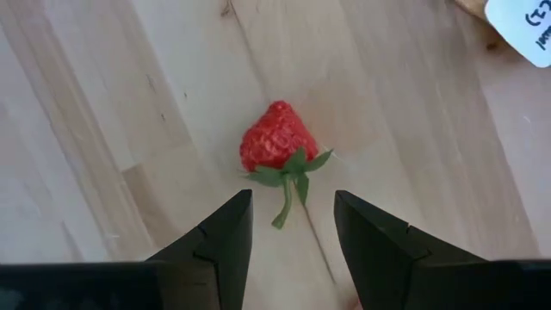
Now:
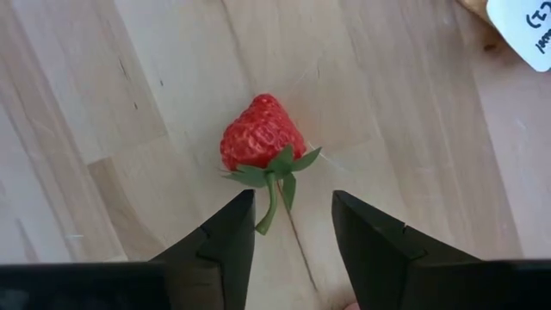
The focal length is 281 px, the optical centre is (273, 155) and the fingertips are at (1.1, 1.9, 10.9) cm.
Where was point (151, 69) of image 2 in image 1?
[176, 83]
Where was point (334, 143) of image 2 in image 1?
[346, 143]
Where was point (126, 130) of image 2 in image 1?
[154, 139]
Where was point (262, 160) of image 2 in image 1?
[277, 162]
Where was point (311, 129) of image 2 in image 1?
[324, 131]
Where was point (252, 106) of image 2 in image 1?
[268, 112]
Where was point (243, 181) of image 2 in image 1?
[260, 181]
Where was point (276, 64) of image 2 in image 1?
[289, 71]
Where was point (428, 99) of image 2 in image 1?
[434, 99]
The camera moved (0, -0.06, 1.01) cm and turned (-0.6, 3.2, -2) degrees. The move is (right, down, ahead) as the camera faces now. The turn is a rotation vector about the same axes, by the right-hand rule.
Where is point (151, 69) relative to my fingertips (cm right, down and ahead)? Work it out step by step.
Match in image 1: (176, 83)
Lens distortion: small, but the shift is too small to rely on once the turn is undone
Estimated depth ≈ 12.3 cm
Right of the camera = (x - centre x) · depth / focal length = (151 - 273) · 12.3 / 281 = -5.3 cm
Down from the camera = (y - centre y) · depth / focal length = (69 - 155) · 12.3 / 281 = -3.8 cm
Offset = (right, down, depth) - fingertips = (-5.3, -3.8, 12.3) - (1.1, 1.9, 10.9) = (-6.4, -5.7, 1.4) cm
Between the fingers? no
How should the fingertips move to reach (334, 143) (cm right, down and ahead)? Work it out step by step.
Match in image 1: (346, 143)
Lens distortion: small
Without the rotation = (346, 143) rotated by (0.6, -3.2, 2) degrees = (330, 142)
Shift in x = 330 - 334 = -4 px, too small to triangulate
Estimated depth ≈ 12.2 cm
Right of the camera = (x - centre x) · depth / focal length = (334 - 273) · 12.2 / 281 = 2.6 cm
Down from the camera = (y - centre y) · depth / focal length = (143 - 155) · 12.2 / 281 = -0.5 cm
Offset = (right, down, depth) - fingertips = (2.6, -0.5, 12.2) - (1.1, 1.9, 10.9) = (1.5, -2.4, 1.3) cm
Between the fingers? no
